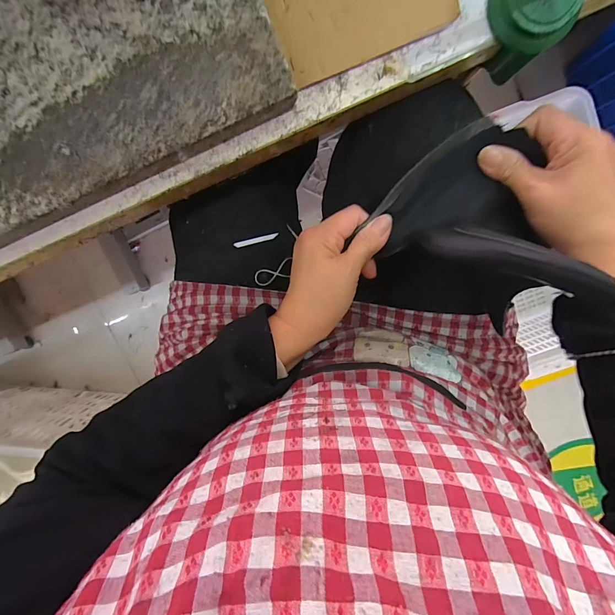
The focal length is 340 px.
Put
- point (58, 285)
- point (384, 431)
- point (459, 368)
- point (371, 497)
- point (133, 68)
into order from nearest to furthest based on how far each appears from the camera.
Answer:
point (371, 497)
point (384, 431)
point (133, 68)
point (459, 368)
point (58, 285)

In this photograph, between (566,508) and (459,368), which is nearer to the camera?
(566,508)

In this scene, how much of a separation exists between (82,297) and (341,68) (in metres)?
1.257

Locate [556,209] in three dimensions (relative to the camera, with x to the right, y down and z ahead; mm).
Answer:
(185, -73, 252)

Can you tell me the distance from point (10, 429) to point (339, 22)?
1080 mm

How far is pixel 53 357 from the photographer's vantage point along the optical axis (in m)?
1.136

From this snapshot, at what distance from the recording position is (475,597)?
0.119 m

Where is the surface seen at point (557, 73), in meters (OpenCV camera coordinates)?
(0.659, -0.617, 0.894)

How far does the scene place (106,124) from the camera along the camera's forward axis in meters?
0.243

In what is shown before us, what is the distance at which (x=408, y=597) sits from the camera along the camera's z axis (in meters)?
0.116

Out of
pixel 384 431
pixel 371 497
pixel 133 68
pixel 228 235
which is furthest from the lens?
pixel 228 235

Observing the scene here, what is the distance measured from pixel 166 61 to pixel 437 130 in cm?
21.6

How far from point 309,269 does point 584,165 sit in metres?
0.210

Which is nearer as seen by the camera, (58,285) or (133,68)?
(133,68)

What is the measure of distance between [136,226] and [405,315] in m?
0.965

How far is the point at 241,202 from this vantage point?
0.389 metres

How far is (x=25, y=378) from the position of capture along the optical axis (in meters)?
1.128

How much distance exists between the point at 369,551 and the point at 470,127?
0.299 m

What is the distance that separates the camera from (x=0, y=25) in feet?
0.765

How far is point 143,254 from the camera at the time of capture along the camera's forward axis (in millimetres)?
1054

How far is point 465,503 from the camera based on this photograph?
0.478ft

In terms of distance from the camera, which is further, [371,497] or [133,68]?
[133,68]

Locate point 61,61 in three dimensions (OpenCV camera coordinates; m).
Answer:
(-0.171, -0.171, 0.237)
